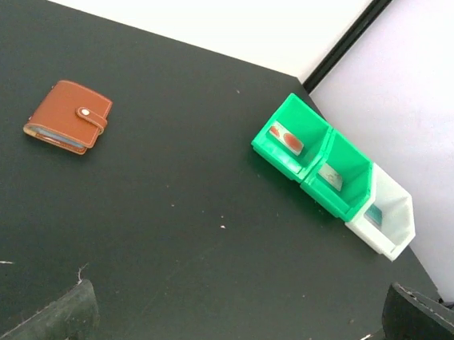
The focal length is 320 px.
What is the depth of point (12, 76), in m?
0.416
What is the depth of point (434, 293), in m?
0.670
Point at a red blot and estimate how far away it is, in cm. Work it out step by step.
Location: (292, 141)
Opposite edges: (284, 135), (301, 149)
Apparent size = sqrt((301 - 284)**2 + (149 - 135)**2) = 22 px
Real size ~ 5.1 cm
Depth = focal length * real size / apparent size = 320 * 5.1 / 22 = 74.2 cm
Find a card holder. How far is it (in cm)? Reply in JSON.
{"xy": [68, 120], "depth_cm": 40.0}
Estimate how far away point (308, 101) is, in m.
0.928
